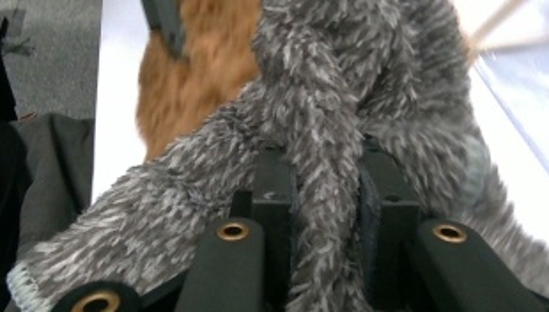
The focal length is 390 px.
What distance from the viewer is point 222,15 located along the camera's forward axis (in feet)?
0.542

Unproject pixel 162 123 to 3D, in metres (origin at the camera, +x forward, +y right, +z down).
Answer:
(0.166, -0.048, -0.014)

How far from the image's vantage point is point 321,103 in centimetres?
8.7

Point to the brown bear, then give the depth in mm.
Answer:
(201, 43), 163 mm

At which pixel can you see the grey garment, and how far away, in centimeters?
(347, 107), 8.9 centimeters

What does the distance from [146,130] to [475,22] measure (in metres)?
0.335

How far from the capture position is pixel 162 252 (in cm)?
8.4

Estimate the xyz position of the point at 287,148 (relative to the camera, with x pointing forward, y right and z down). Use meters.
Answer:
(0.091, 0.003, -0.002)

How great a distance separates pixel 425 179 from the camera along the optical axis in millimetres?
94

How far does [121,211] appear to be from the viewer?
0.085 m

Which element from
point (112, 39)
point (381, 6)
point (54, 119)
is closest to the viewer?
point (381, 6)

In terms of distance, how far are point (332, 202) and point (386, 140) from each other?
0.089 feet

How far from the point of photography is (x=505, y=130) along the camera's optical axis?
0.288m

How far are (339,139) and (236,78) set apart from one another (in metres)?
0.081

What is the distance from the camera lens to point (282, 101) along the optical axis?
9.2 cm

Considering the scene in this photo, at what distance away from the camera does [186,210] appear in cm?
8.9

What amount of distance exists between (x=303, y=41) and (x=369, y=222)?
0.143ft

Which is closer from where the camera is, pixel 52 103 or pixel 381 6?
pixel 381 6

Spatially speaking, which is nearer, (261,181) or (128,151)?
(261,181)
